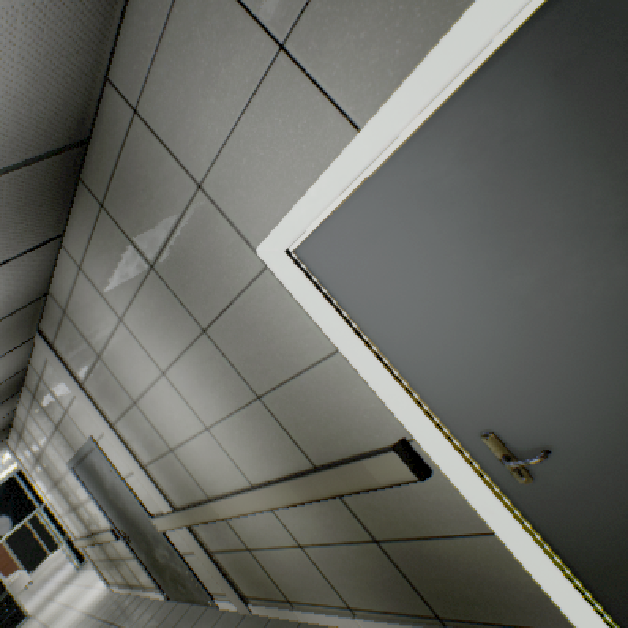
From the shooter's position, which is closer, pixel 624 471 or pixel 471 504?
pixel 624 471

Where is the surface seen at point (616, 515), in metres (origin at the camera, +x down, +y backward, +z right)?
(0.65, -1.93, 0.98)

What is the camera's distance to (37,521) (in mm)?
25089

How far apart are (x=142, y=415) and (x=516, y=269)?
3.41 m

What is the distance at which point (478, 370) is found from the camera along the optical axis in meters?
1.91

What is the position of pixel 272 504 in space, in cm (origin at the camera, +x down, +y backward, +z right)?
(119, -340, -29)

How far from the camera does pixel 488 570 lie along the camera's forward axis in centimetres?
253

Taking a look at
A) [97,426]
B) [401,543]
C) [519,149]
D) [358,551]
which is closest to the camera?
[519,149]

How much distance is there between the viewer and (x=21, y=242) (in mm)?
2927

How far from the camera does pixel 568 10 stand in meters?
1.18

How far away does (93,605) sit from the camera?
9.52m

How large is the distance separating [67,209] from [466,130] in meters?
2.55

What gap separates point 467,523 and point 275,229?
4.99ft

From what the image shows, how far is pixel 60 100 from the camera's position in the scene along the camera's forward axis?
2067 mm

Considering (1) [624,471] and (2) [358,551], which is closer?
(1) [624,471]

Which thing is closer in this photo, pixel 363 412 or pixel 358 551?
pixel 363 412

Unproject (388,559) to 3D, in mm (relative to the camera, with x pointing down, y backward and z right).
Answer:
(1297, -2992, 372)

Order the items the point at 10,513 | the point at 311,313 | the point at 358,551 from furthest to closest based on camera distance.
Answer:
1. the point at 10,513
2. the point at 358,551
3. the point at 311,313

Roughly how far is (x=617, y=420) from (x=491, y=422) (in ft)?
1.32

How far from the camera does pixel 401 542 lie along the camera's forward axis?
9.28 feet

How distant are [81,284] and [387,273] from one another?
2629mm

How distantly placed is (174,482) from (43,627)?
31.7ft

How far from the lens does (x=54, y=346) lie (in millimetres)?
4687
